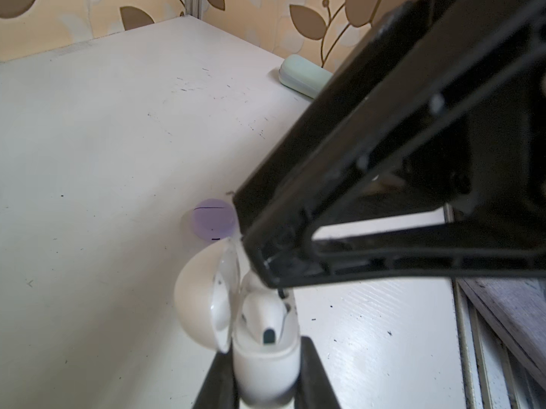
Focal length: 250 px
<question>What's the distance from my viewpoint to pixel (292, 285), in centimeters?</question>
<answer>roughly 6cm</answer>
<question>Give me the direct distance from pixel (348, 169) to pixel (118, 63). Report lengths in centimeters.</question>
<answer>roughly 55cm</answer>
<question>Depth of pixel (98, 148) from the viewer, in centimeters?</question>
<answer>roughly 32cm</answer>
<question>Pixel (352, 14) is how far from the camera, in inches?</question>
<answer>roughly 24in</answer>
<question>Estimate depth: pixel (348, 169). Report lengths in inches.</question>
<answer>roughly 2in</answer>
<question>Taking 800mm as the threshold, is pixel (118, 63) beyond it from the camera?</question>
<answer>nope</answer>
